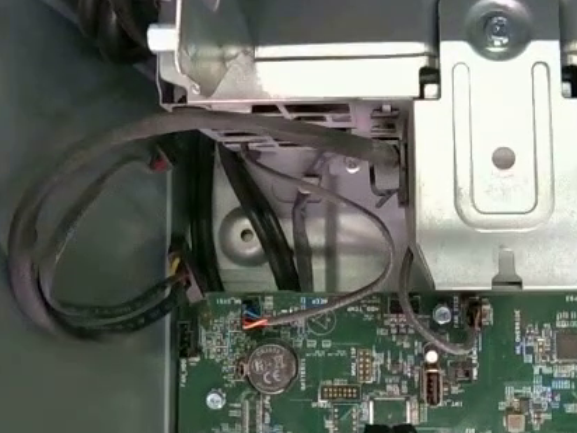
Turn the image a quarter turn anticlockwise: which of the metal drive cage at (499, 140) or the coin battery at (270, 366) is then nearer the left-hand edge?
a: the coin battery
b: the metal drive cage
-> b: the metal drive cage
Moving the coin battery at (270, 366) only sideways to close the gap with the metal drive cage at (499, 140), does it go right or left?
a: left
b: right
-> b: right
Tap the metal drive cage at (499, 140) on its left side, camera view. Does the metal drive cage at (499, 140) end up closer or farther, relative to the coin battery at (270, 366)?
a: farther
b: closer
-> a: farther
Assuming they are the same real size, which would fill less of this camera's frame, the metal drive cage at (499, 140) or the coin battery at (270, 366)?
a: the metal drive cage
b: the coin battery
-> b: the coin battery
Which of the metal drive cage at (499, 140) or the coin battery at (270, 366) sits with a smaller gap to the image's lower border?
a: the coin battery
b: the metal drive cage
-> a: the coin battery
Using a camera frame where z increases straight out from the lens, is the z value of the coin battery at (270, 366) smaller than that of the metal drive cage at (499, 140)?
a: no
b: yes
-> a: no
